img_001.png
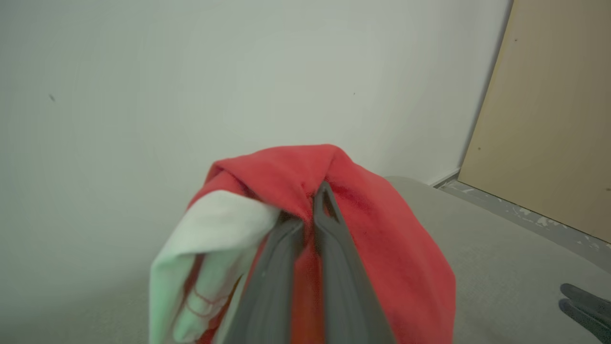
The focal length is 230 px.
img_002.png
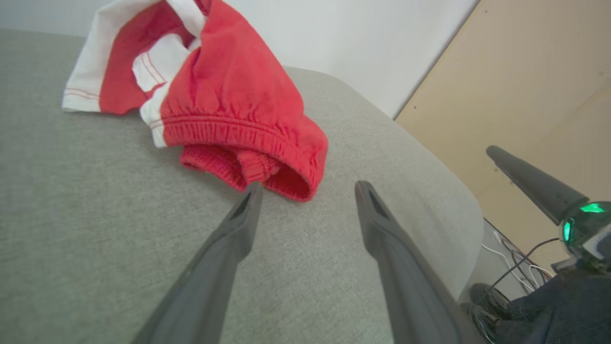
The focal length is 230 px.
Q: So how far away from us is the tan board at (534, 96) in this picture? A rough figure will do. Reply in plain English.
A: About 95 cm.
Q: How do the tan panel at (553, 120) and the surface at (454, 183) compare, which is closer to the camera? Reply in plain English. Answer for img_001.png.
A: It looks like the tan panel at (553, 120) is nearer.
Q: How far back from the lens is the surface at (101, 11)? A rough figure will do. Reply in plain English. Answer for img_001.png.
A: Around 30 cm.
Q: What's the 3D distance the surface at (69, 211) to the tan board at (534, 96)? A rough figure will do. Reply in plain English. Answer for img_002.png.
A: Best guess: 143 cm.
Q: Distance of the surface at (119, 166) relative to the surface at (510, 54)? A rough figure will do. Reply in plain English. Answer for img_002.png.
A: Roughly 149 cm.
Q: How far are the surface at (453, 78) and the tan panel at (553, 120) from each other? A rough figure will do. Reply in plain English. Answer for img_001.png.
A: The distance is about 48 cm.
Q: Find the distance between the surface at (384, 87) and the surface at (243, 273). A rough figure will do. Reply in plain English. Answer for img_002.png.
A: They're about 116 cm apart.
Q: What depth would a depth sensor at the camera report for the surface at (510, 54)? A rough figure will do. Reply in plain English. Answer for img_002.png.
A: Maybe 102 cm.
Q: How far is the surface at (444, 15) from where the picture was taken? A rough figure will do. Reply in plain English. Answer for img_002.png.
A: Roughly 97 cm from the viewpoint.
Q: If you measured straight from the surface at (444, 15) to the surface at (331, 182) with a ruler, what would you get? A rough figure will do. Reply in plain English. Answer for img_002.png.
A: About 117 cm apart.
